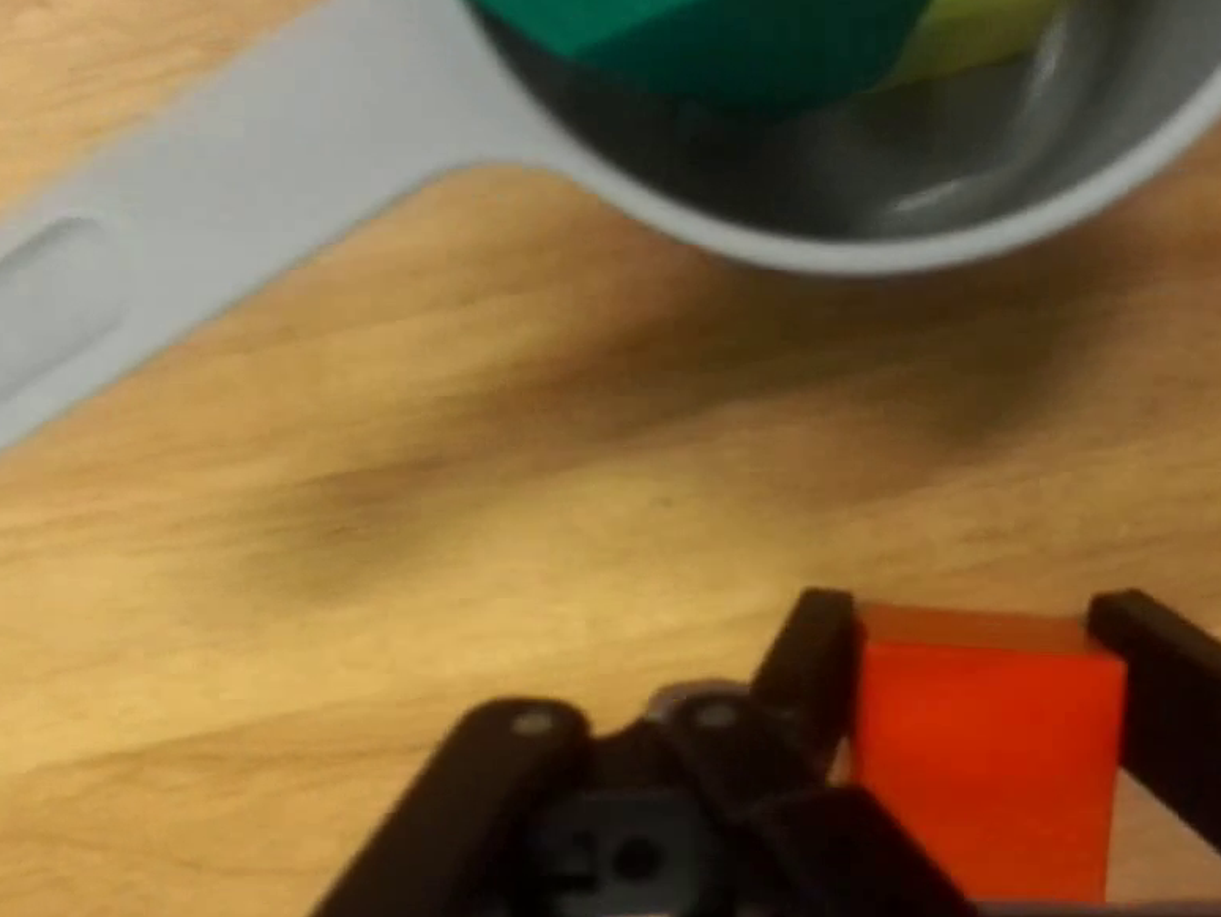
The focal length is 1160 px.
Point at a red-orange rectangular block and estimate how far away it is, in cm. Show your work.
Location: (991, 688)
Edges: (853, 747), (1118, 767)
Apparent size = sqrt((1118 - 853)^2 + (767 - 747)^2) = 266 px
Actual size ≈ 3.3 cm
Distance from the camera = focal length * actual size / apparent size = 1160 * 3.3 / 266 = 14.4 cm
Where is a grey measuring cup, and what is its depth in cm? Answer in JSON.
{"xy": [388, 93], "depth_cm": 10.7}
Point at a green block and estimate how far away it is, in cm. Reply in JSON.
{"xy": [739, 26], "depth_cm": 10.1}
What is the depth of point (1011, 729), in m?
0.14
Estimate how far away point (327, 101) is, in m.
0.11
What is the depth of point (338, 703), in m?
0.17
